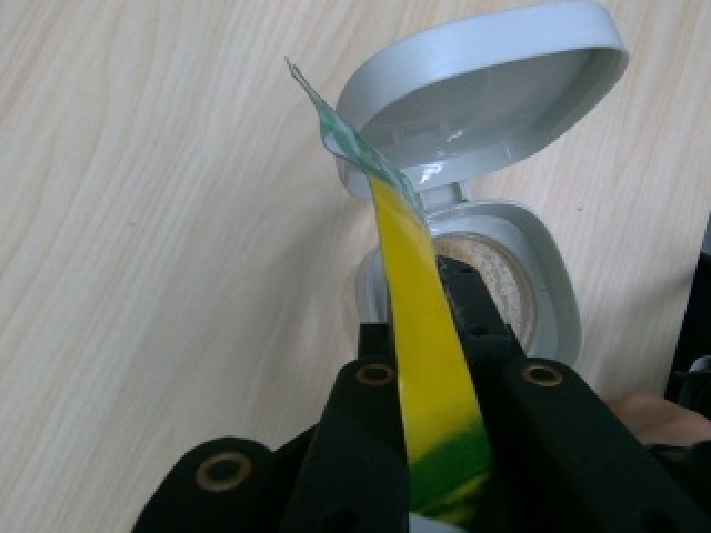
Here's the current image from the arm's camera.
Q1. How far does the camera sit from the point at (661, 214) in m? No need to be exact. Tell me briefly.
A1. Its depth is about 0.29 m.

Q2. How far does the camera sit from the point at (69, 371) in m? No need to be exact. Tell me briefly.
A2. Its depth is about 0.25 m.

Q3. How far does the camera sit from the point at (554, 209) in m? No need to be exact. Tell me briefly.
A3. Its depth is about 0.28 m.

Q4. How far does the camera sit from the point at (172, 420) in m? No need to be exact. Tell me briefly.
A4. Its depth is about 0.25 m.

